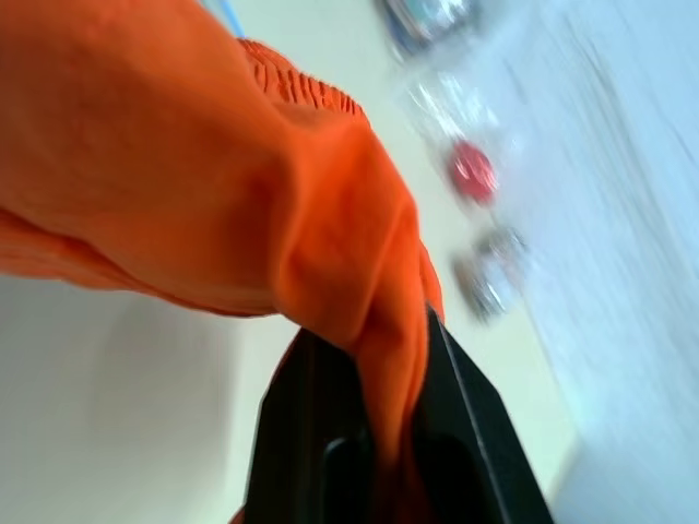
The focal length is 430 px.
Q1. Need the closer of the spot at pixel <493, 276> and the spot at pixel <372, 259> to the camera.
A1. The spot at pixel <372, 259>

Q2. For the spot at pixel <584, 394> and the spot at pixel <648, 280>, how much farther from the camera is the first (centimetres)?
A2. Around 8.6cm

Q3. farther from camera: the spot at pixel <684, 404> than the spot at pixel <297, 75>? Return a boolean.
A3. True

